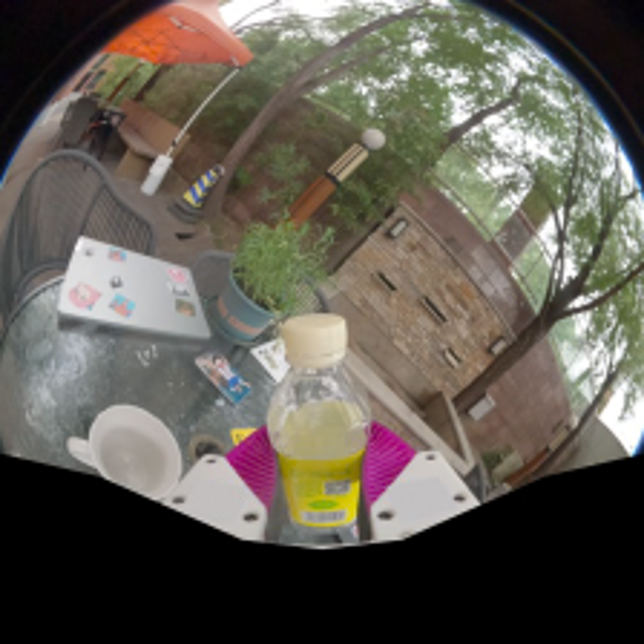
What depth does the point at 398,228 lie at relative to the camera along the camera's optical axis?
3.17 meters

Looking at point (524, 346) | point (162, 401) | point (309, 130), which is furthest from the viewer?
point (524, 346)

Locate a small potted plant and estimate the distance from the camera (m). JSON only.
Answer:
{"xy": [280, 274], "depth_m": 0.483}

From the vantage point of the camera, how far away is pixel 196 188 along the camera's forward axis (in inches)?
98.88

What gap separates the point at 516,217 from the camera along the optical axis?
275.7cm

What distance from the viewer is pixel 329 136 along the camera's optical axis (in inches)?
103.15

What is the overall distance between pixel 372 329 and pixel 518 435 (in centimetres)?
398.1

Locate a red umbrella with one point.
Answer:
(179, 35)

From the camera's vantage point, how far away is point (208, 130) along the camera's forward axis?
2827 millimetres

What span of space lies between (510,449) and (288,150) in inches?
252.15

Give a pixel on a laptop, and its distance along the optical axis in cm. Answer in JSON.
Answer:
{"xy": [130, 286], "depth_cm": 36.3}

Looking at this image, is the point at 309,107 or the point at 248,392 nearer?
the point at 248,392

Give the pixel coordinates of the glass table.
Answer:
(87, 360)

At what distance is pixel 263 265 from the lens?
1.548 feet

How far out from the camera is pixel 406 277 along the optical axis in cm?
332.3

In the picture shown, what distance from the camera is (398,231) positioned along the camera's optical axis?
10.448ft

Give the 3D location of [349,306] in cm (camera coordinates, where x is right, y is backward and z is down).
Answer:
(36.2, -353.3, -20.4)

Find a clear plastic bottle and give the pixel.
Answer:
[320,432]

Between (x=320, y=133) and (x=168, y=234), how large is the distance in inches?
89.32

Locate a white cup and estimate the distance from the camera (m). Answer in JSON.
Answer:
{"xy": [127, 447], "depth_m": 0.172}

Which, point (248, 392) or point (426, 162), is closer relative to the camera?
point (248, 392)

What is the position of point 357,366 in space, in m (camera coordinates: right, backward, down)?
(0.253, -1.821, 0.338)

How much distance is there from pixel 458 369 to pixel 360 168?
318.0 centimetres
